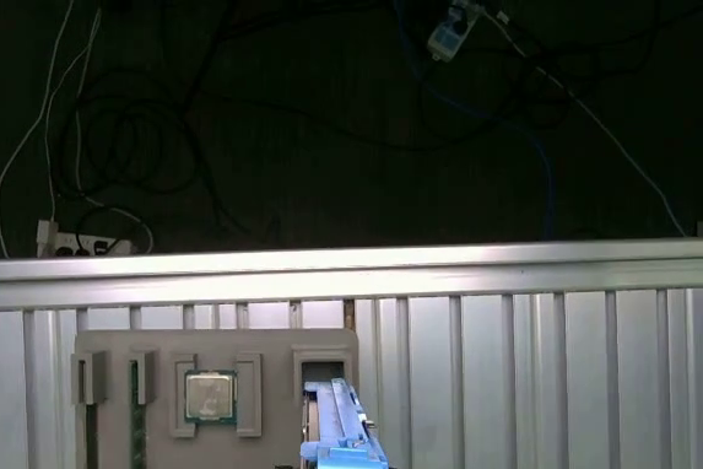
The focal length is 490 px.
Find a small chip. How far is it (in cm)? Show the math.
Location: (210, 392)
Endpoints: (210, 371), (210, 421)
Apparent size = 421 - 371 = 50 px
Real size ≈ 3.5 cm
Distance = focal length * real size / apparent size = 490 * 3.5 / 50 = 34.3 cm
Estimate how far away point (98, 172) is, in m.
1.193
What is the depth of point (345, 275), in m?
0.364
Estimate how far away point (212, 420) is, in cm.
34.6
